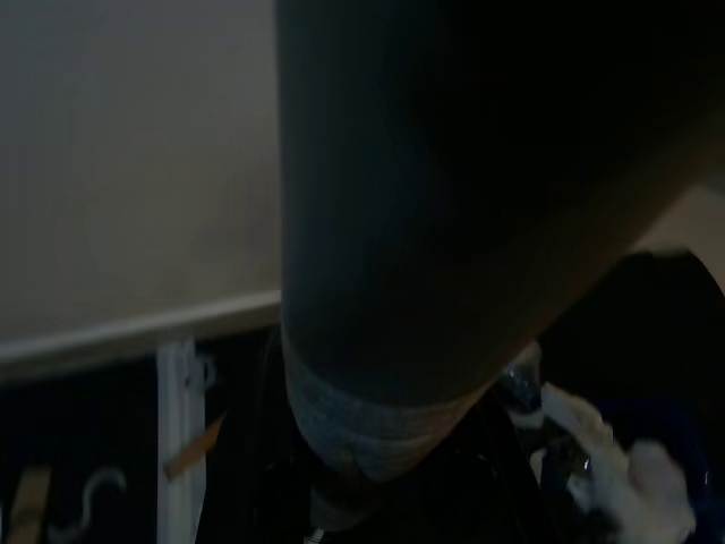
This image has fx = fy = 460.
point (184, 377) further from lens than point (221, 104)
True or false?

True.

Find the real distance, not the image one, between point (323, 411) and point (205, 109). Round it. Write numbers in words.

Thirty-eight centimetres.

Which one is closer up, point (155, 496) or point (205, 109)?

Point (205, 109).

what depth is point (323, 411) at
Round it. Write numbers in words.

Six centimetres.

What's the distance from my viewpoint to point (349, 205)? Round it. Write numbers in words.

Four centimetres.

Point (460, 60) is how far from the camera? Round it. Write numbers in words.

Four centimetres.

